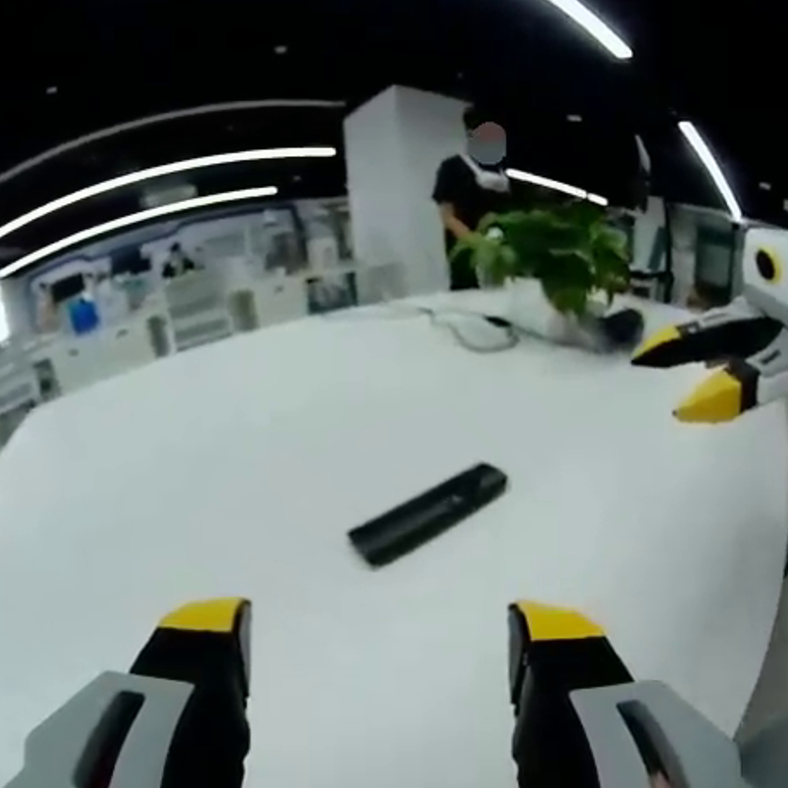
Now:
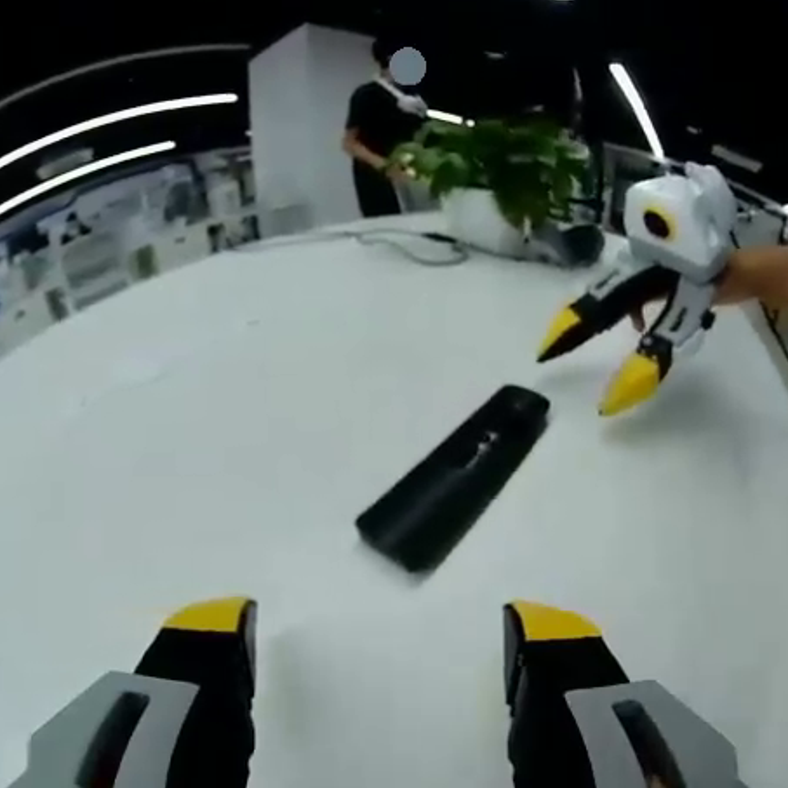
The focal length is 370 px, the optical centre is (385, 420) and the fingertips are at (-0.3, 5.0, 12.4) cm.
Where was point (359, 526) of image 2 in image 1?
[350, 537]
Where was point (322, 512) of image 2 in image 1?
[324, 532]
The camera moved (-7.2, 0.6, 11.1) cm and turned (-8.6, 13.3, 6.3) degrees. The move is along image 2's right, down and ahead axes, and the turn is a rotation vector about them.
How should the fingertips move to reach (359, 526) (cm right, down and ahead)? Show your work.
Match in image 1: (350, 537)
Lens distortion: small
Corrected for the turn = (350, 537) rotated by (8.6, -13.3, -6.3) degrees = (273, 490)
Disparity in x = 273 - 359 = -86 px
Pixels from centre = 273 - 385 = -112 px
Depth = (focal length · move right - pixels from centre · move ahead) / disparity = (370 · (-7.2) - (-112) · 11.1) / (-86) = (-2664 - (-1243.2)) / (-86) = -1420.8 / (-86) = 16.5 cm
Right of the camera = (x - centre x) · depth / focal length = (359 - 385) · 16.5 / 370 = -1.2 cm
Down from the camera = (y - centre y) · depth / focal length = (526 - 420) · 16.5 / 370 = 4.7 cm
From the fingertips = (right, down, depth) - fingertips = (-1.2, 4.7, 16.5) - (-0.3, 5.0, 12.4) = (-0.9, -0.3, 4.1) cm
Is that point where the fingertips would close? no
